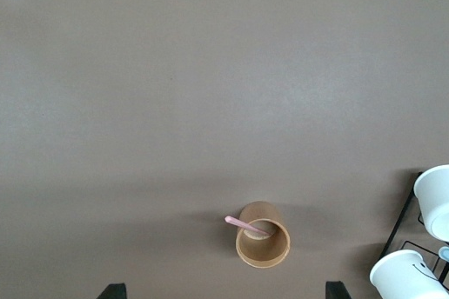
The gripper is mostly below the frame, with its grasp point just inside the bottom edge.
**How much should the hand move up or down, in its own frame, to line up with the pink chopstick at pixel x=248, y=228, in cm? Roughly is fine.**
For the arm to point straight at the pink chopstick at pixel x=248, y=228, its up/down shift in the gripper frame is 8cm down.

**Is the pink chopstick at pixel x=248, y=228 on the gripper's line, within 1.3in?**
No

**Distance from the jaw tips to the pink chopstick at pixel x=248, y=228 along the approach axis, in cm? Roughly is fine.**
Along the gripper's pointing direction, the pink chopstick at pixel x=248, y=228 lies ahead of the fingertips by 34cm.

